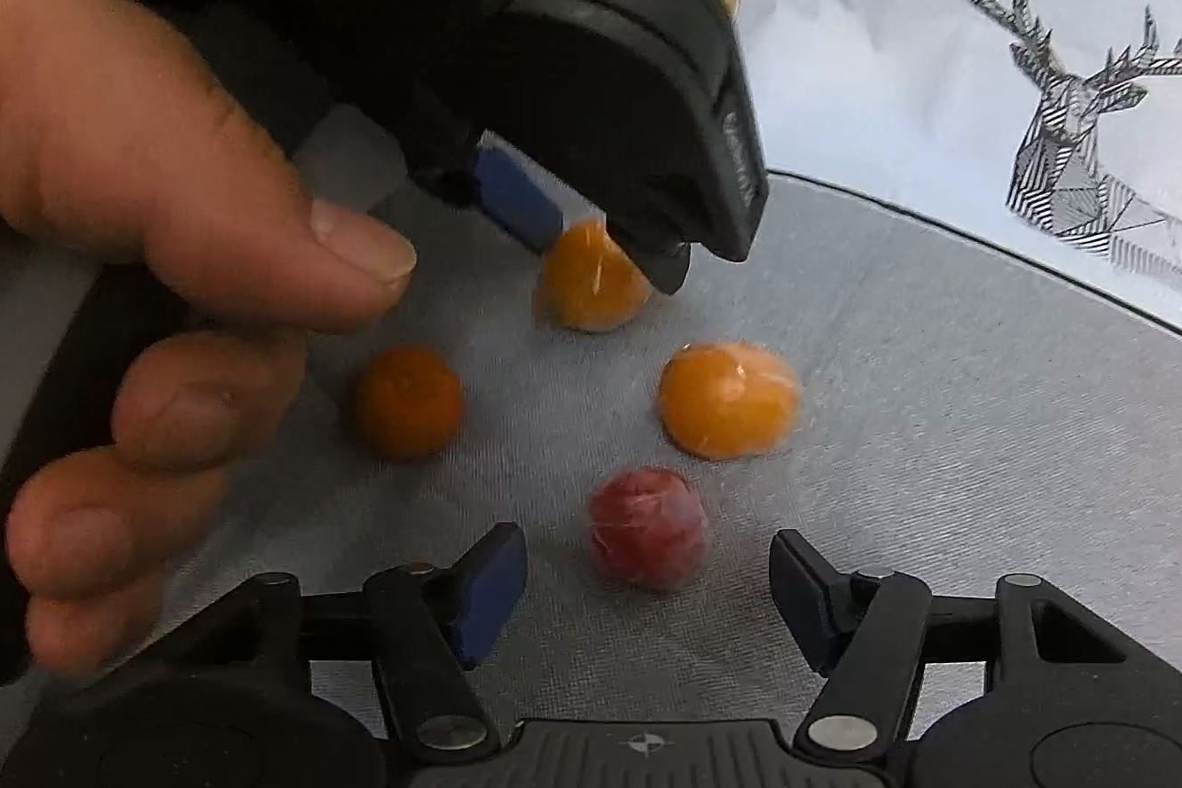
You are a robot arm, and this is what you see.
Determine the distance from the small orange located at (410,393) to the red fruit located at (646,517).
About 87 mm
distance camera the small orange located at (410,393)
About 198 mm
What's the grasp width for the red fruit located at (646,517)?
About 29 mm
